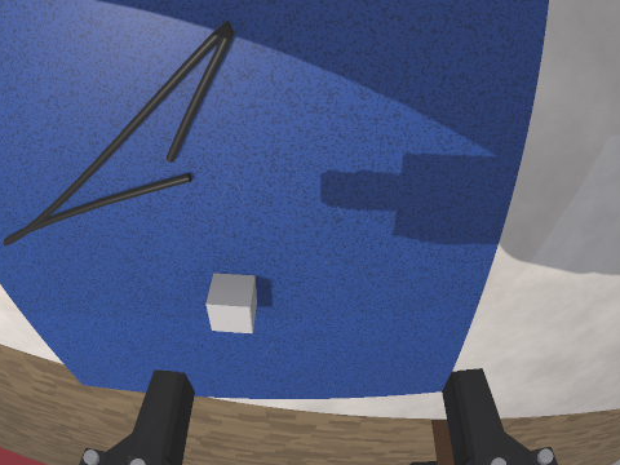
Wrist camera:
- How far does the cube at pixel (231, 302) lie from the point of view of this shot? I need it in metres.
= 0.25
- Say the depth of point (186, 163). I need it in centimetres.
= 22
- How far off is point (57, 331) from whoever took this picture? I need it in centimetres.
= 33
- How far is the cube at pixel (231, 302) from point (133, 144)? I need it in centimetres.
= 11
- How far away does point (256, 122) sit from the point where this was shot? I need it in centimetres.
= 20
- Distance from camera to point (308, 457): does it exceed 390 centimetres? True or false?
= False
